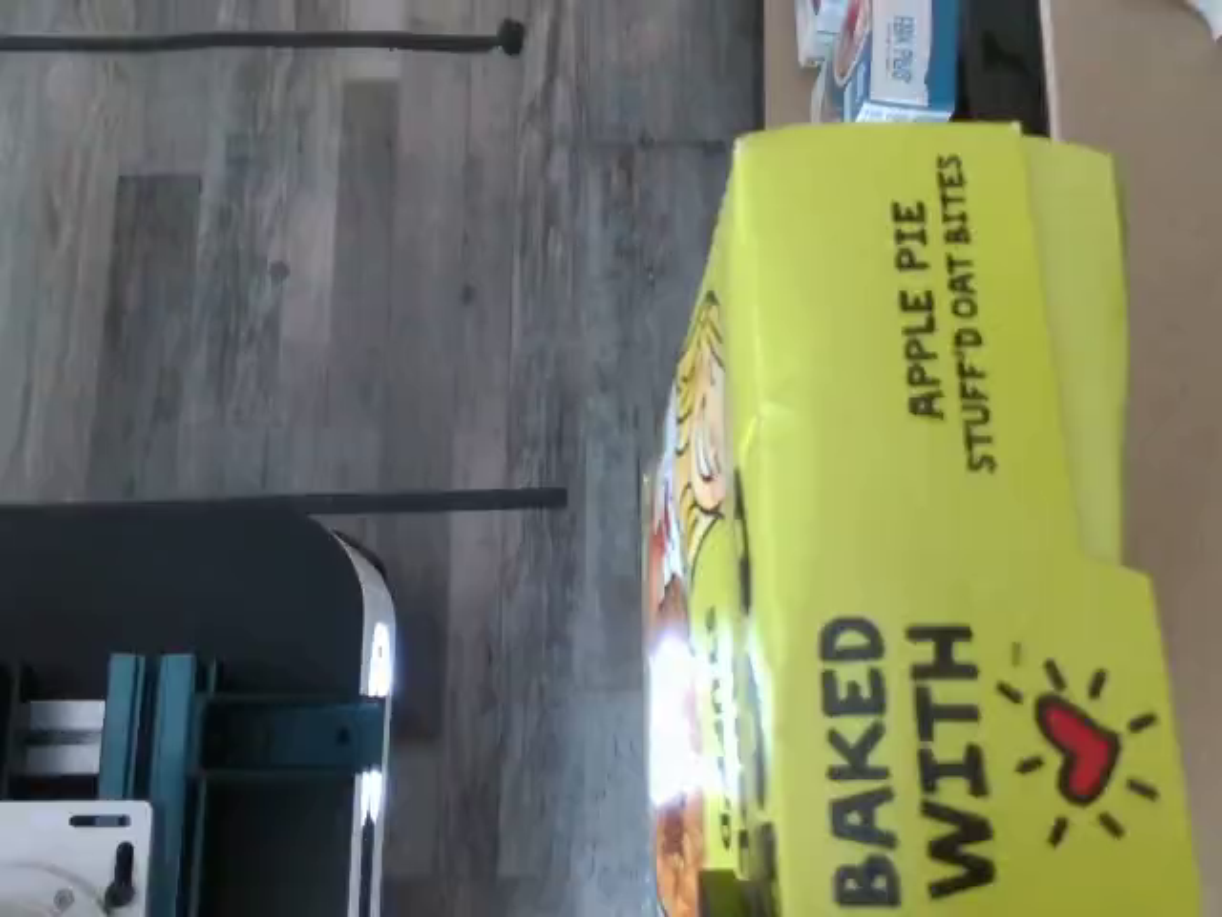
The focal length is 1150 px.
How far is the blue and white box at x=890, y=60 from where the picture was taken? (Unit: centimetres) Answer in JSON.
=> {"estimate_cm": 82.2}
